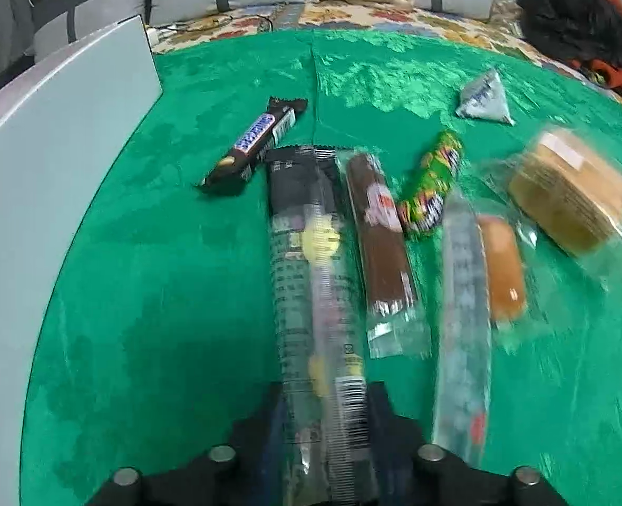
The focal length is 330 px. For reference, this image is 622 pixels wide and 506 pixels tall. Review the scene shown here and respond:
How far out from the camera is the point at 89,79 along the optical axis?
0.176 m

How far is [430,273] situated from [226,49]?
1.272ft

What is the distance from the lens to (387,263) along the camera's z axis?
135mm

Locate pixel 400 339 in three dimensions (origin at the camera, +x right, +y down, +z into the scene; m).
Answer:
(0.036, 0.034, 0.124)

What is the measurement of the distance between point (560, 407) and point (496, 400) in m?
0.039

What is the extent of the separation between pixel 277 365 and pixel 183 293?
6.1 centimetres

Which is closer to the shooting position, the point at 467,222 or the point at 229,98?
the point at 467,222

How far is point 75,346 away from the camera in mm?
137

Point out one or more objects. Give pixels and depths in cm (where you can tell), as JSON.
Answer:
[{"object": "small orange cake", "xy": [503, 274], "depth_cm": 13.1}, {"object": "long clear pack", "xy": [463, 316]}, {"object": "silver triangular pack", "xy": [484, 97], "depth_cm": 22.6}, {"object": "white board", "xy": [5, 210]}, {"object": "wrapped sandwich cake", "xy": [571, 192], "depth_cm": 13.4}, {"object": "green cloth", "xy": [163, 289], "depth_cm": 15.3}]

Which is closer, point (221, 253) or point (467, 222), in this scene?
point (467, 222)

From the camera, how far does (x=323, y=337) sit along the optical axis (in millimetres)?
116

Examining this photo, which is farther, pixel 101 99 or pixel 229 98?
pixel 229 98

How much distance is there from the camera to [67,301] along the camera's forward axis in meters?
0.153

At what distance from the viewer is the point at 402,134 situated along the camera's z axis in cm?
22.1

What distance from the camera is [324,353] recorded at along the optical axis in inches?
4.41

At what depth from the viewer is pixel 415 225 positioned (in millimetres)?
152

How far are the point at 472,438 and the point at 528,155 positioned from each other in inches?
6.06

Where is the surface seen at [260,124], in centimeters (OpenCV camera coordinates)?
(-3.3, -8.5, 20.1)
